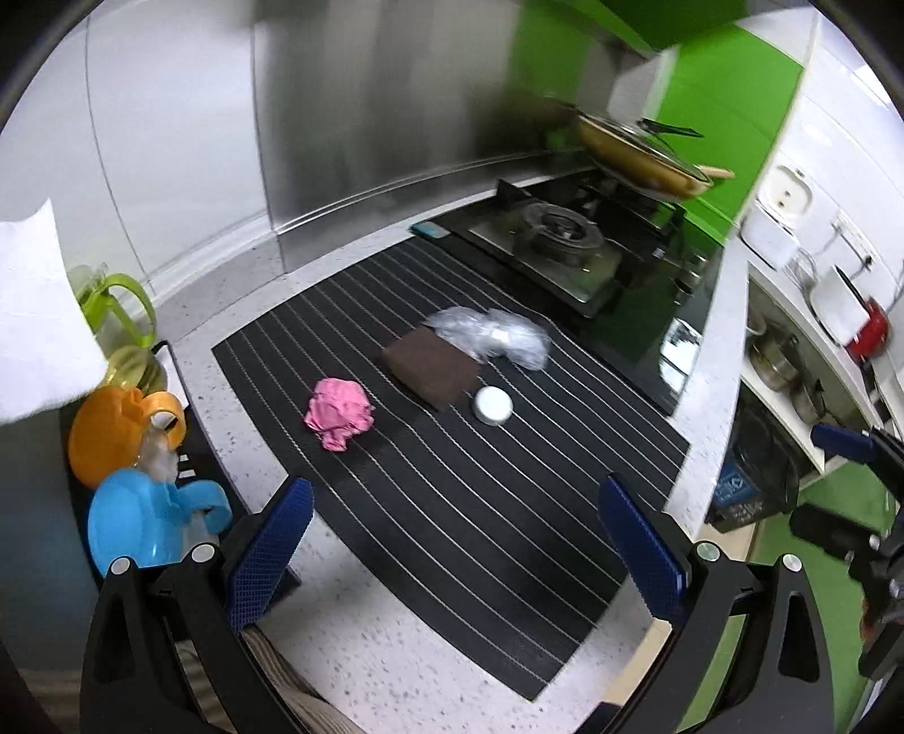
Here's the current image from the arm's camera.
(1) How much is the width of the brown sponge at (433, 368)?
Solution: About 5.3 cm
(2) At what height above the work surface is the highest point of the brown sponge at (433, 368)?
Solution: About 3.1 cm
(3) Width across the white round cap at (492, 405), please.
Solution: About 3.3 cm
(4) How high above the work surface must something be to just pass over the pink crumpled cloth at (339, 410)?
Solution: About 3.8 cm
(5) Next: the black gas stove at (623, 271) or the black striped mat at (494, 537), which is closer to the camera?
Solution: The black striped mat
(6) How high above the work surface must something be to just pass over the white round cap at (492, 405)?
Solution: About 1.6 cm
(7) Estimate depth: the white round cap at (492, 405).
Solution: About 29.5 cm
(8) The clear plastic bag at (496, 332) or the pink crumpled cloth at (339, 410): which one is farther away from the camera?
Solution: The clear plastic bag
